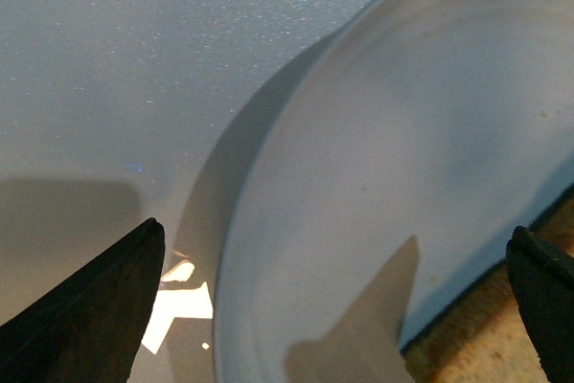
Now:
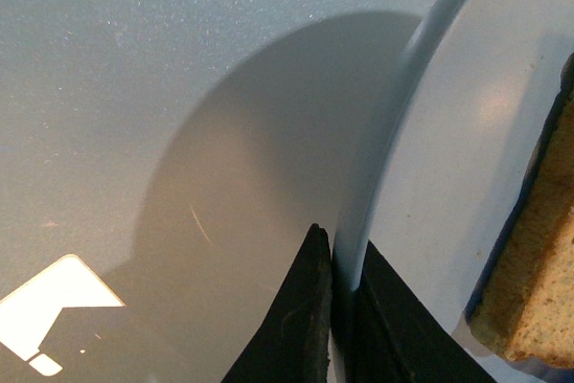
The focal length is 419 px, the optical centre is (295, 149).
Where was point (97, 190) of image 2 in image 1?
hidden
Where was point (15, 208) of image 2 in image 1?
hidden
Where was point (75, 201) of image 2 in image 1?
hidden
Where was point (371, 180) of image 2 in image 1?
moved
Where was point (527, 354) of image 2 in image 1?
out of view
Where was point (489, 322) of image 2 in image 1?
moved
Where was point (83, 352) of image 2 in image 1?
out of view
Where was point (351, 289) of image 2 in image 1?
on the gripper
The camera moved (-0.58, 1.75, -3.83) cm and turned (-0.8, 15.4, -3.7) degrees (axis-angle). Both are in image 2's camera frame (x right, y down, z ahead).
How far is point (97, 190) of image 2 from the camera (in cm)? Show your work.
In image 1: hidden, so can't triangulate
Depth ≈ 14.2 cm
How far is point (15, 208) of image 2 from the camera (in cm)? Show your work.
In image 1: hidden, so can't triangulate
Depth ≈ 13.2 cm
